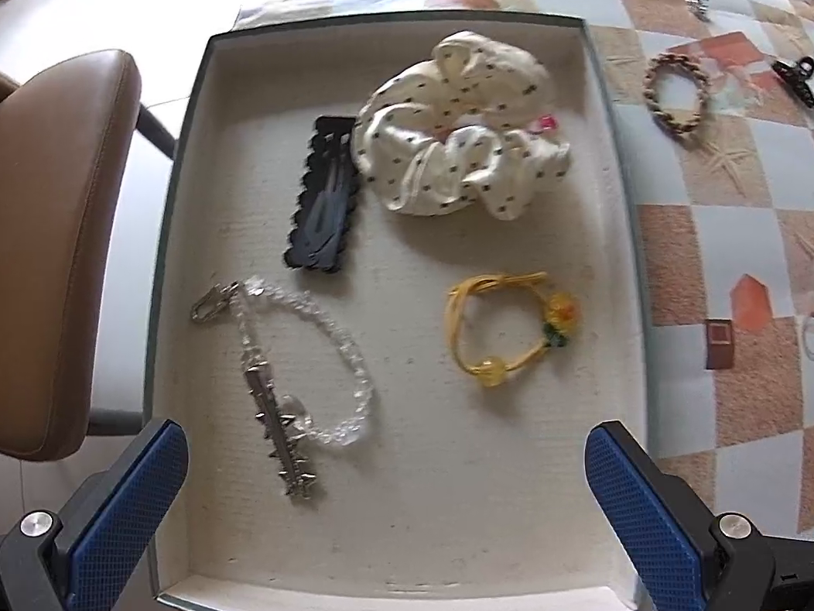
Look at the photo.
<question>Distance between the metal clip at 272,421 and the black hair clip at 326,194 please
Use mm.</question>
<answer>approx. 109 millimetres</answer>
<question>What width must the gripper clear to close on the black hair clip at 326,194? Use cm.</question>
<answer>approx. 2.9 centimetres</answer>
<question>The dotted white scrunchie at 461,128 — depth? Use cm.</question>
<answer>approx. 20.1 centimetres</answer>
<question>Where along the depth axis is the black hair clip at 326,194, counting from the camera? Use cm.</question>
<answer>approx. 22.6 centimetres</answer>
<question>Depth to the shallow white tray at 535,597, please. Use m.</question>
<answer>approx. 0.177 metres</answer>
